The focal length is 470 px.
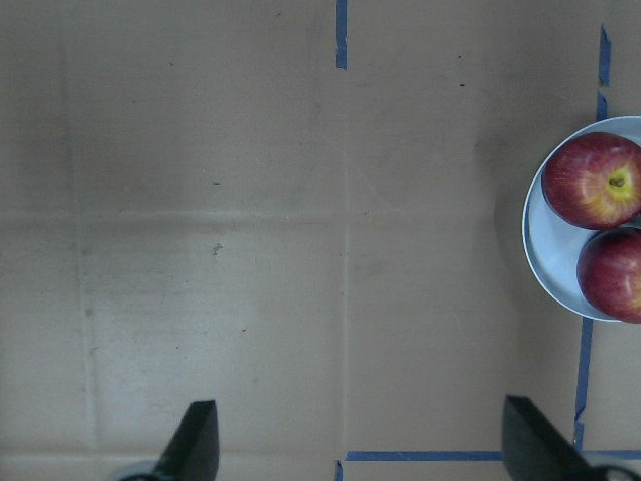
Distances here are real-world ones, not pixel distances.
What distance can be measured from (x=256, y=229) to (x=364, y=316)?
0.428ft

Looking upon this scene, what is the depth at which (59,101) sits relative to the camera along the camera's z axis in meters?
0.421

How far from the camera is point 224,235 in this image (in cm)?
43.5

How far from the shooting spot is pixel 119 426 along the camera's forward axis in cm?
45.9

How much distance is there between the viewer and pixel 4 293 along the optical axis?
0.443 m

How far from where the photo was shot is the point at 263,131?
42.3cm

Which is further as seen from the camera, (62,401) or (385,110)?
(62,401)

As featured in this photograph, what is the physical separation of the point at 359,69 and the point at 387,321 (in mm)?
232

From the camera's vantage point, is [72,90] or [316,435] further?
[316,435]

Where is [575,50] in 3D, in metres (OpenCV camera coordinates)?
(0.226, -0.167, 0.412)

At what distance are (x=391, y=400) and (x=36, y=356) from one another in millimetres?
346

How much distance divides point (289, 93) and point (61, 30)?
208 millimetres

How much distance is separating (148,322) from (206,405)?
13.07 inches

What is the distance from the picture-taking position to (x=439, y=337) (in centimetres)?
44.6

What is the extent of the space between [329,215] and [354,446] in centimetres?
23.0

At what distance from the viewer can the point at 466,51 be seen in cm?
41.3

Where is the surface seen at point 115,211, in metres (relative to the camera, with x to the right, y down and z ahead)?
(-0.190, -0.027, 0.433)

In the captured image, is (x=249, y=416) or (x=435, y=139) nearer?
(x=435, y=139)

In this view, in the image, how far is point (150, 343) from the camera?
449mm

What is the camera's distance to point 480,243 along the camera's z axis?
1.425ft

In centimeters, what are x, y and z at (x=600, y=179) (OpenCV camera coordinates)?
(21.5, -4.6, 35.8)
